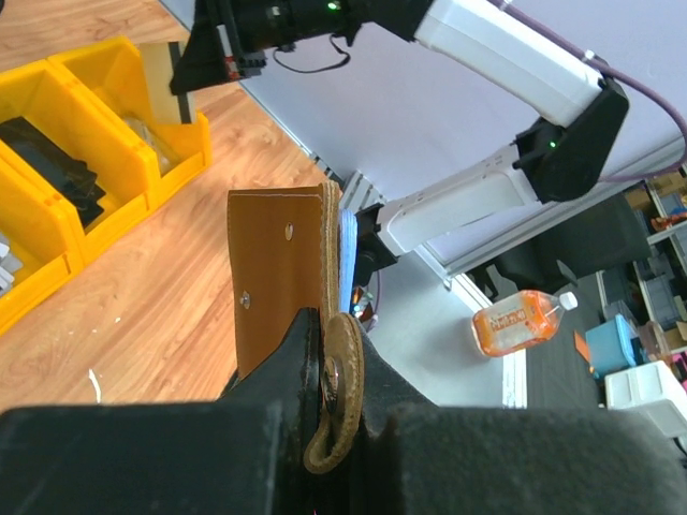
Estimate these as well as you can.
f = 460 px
Work out how far the spot at pixel (x=14, y=279) is from the camera's viewpoint.
Approx. 41.5 cm.

Measure the straight-line distance from the spot at pixel (x=540, y=376) to the spot at pixel (x=684, y=395).
Approx. 126.5 cm.

What is the Euclidean distance between the spot at pixel (x=89, y=258) and the spot at pixel (x=14, y=279)?
Approx. 6.5 cm.

What's the distance from my viewpoint to the spot at pixel (x=599, y=64)?
Approx. 46.6 cm.

depth check: the spot at pixel (x=511, y=151) vs the spot at pixel (x=655, y=396), which is farther
The spot at pixel (x=655, y=396).

Judging by depth only, is the spot at pixel (x=684, y=395) nearer to the viewer than the spot at pixel (x=89, y=258)? True or false?
False.

